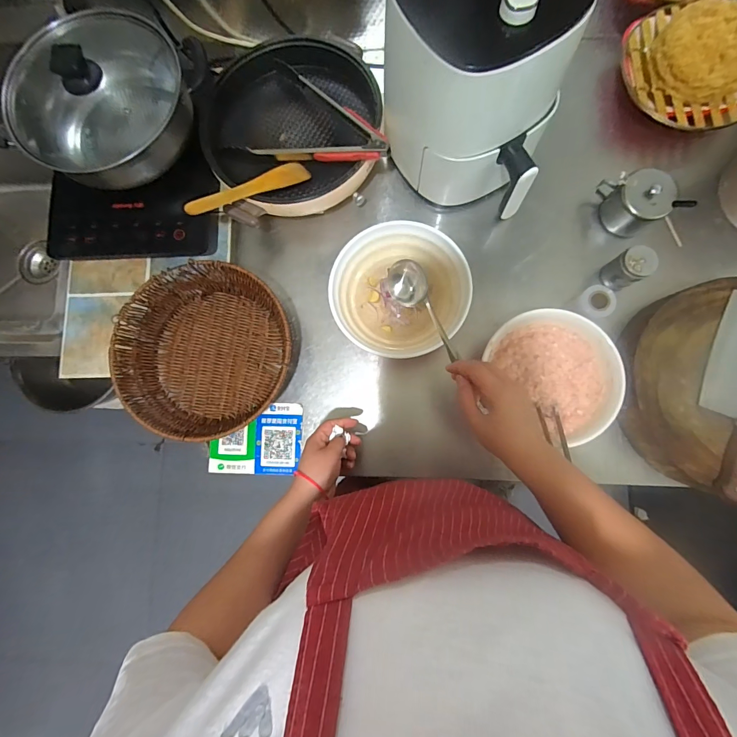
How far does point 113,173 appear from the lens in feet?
1.978

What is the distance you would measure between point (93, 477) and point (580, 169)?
5.988 ft

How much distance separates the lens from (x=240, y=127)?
62.4cm

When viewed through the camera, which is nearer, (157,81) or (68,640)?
(157,81)

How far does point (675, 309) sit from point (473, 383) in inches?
14.45

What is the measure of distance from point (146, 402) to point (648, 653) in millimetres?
668

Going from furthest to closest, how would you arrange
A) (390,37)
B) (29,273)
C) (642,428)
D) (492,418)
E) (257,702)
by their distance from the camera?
(29,273) → (642,428) → (390,37) → (492,418) → (257,702)

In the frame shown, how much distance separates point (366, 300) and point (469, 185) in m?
0.260

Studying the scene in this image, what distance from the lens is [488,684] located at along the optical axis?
185 mm

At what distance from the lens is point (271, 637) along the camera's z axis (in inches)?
9.00

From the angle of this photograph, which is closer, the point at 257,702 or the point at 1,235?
the point at 257,702

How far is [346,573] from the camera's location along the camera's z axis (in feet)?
0.822

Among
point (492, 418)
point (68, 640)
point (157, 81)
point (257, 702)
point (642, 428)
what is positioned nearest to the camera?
point (257, 702)

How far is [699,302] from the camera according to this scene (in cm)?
53.3

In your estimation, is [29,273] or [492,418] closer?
[492,418]

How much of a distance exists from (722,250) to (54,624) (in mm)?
2221

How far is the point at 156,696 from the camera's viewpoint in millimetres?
250

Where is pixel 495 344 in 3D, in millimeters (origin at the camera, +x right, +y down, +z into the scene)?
(187, -36, 544)

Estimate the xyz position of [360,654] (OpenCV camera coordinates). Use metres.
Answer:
(-0.004, 0.157, 0.202)

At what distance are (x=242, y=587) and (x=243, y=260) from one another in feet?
1.724

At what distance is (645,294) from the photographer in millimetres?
604

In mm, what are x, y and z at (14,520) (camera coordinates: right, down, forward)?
(-1353, 583, 1411)

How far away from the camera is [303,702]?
0.184 m
